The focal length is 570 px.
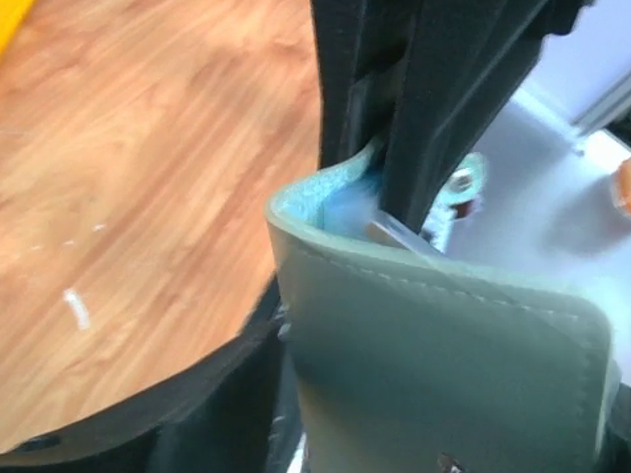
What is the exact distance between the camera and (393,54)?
0.12 meters

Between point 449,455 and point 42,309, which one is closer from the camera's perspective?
point 449,455

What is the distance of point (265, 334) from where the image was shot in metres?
0.14

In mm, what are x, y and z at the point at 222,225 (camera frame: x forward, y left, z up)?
(526, 80, 9)

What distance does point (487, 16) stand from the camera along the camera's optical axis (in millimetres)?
97

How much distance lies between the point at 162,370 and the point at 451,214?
1.178 feet

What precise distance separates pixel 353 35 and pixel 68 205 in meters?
0.42

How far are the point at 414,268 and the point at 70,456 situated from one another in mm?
47

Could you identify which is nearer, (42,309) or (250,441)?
(250,441)

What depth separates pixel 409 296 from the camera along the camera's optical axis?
0.262ft

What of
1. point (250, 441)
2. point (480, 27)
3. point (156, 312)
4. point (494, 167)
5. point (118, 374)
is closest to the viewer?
point (480, 27)

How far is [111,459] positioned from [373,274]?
0.04 meters

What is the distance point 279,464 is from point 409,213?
36.3 cm

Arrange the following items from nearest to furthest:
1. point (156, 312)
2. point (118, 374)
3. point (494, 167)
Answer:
1. point (118, 374)
2. point (156, 312)
3. point (494, 167)

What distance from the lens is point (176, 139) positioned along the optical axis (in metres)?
0.55

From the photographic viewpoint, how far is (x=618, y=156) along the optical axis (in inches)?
34.28

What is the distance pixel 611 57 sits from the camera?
768 millimetres

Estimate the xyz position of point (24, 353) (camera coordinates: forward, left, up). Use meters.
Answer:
(0.414, 0.195, -0.080)

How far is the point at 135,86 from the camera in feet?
1.85

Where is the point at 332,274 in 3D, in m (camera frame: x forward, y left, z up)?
(0.091, -0.003, -0.006)

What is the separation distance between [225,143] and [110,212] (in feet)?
0.44

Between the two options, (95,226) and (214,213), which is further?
(214,213)

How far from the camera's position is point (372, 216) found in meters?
0.12
